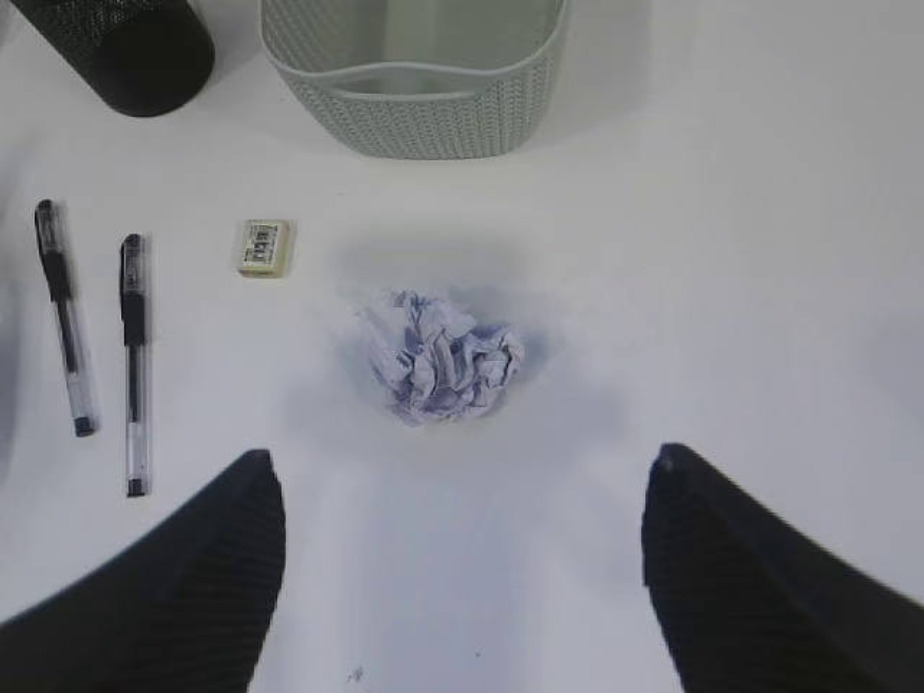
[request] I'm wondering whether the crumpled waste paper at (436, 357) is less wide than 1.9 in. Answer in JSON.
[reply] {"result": false}
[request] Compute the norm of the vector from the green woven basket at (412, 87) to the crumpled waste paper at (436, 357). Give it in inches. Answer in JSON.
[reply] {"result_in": 5.0}
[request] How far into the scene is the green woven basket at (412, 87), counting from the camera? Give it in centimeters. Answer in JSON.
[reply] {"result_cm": 33.2}
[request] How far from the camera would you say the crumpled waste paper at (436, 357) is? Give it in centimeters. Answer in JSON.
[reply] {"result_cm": 32.6}
